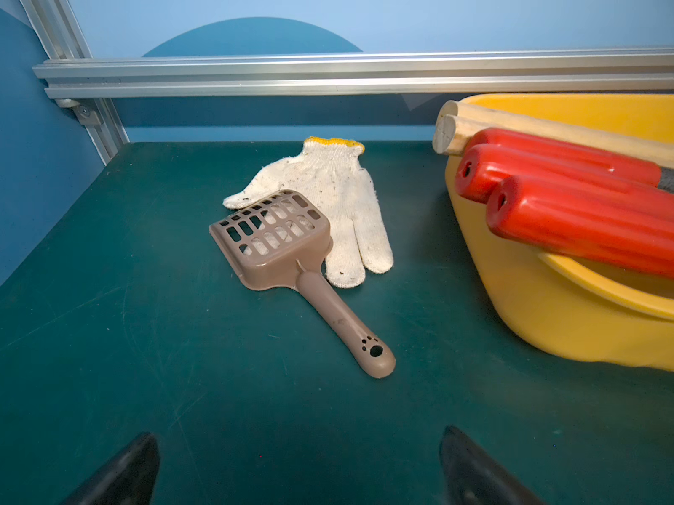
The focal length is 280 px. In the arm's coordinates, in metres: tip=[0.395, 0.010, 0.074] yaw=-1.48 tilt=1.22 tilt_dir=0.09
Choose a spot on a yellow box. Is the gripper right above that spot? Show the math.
Yellow box: pixel (589, 311)
Spot straight below the gripper: (299, 476)
Offset right in the image ≈ 0.138 m
Offset up in the image ≈ 0.050 m
Image right, in the arm's axes = (cos(yaw), sin(yaw)) = (cos(-1.48), sin(-1.48)) = (0.091, -0.996)
Image up, in the arm's axes = (-sin(yaw), cos(yaw)) = (0.996, 0.091)
Move = offset right × image right + offset up × image up = 0.138 × (0.091, -0.996) + 0.050 × (0.996, 0.091) = (0.062, -0.133) m
New position = tip + move = (0.395, 0.010) + (0.062, -0.133) = (0.457, -0.123) m
Length of the move = √(0.062² + (-0.133)²) = 0.147 m
Lined up (within 0.02 m)? 0.147 ≥ 0.02, so no
